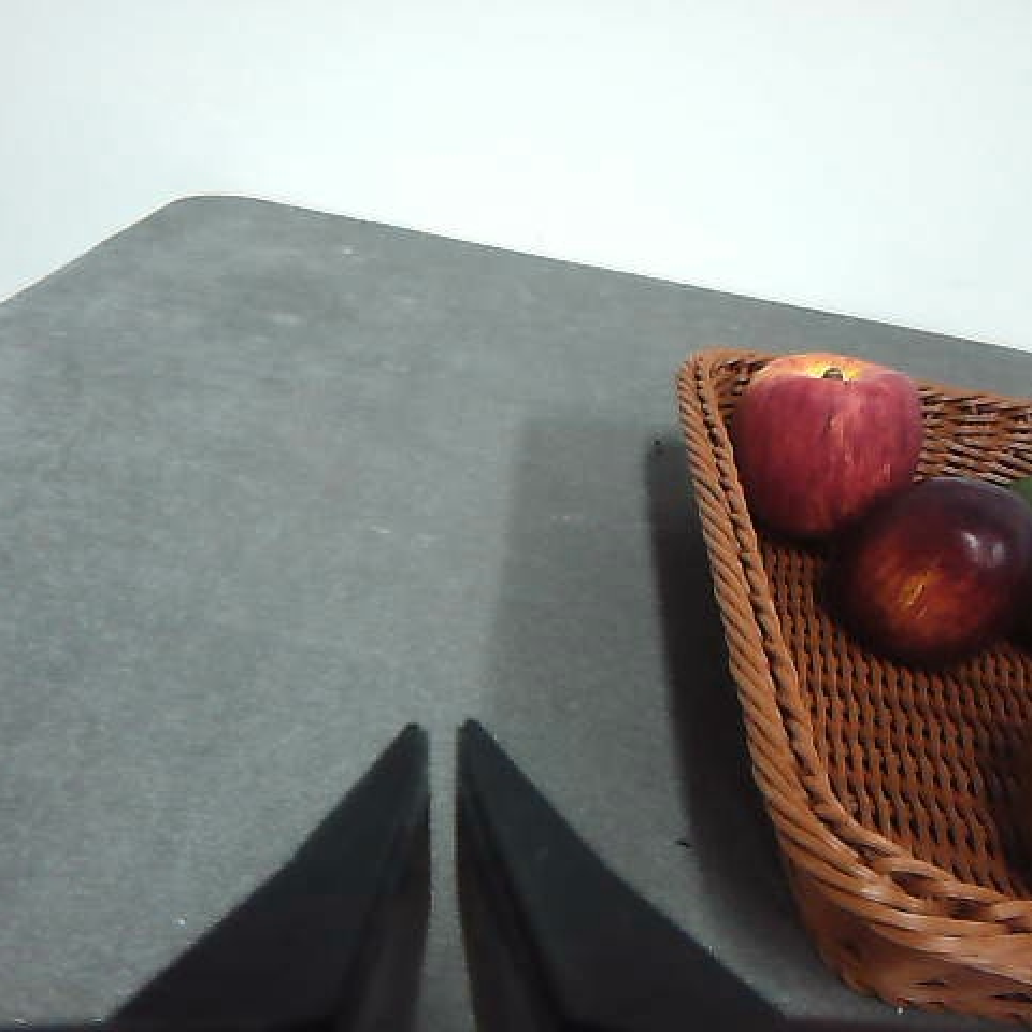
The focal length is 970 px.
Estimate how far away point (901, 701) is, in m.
0.324
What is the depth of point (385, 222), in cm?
71.6
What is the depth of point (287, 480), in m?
0.398
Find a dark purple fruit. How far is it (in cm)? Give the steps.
Location: (938, 566)
Opposite edges: (861, 635), (1024, 501)
Span in pixels = √((1024 - 861)² + (635 - 501)²) = 211 px
True span ≈ 6.8 cm
Depth = focal length × true span / span in pixels = 970 × 6.8 / 211 = 31.3 cm
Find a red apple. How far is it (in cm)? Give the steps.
Location: (826, 441)
Opposite edges: (821, 352), (835, 530)
Span in pixels = √((835 - 821)² + (530 - 352)²) = 179 px
True span ≈ 7.1 cm
Depth = focal length × true span / span in pixels = 970 × 7.1 / 179 = 38.5 cm
